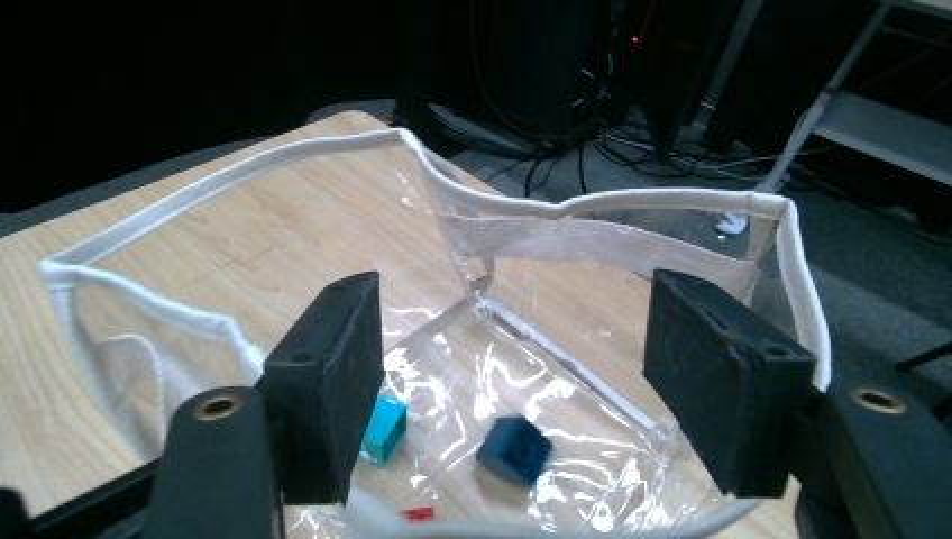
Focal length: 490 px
<question>What depth would a depth sensor at the camera report for the dark blue brick @ (515, 448)? Roughly is fine. Tell me briefly.</question>
<answer>About 30 cm.</answer>
<question>Distance of the teal brick @ (382, 430) from the lens? Roughly is fine. Tell me briefly.</question>
<answer>Its depth is about 29 cm.</answer>
<question>Confirm or deny: the dark blue brick @ (515, 448) is wider than 2 cm. (yes/no)</question>
<answer>Yes</answer>
<question>what's the real distance the dark blue brick @ (515, 448) to the teal brick @ (382, 430)
Roughly is fine. Tell me briefly.</question>
<answer>roughly 8 cm</answer>
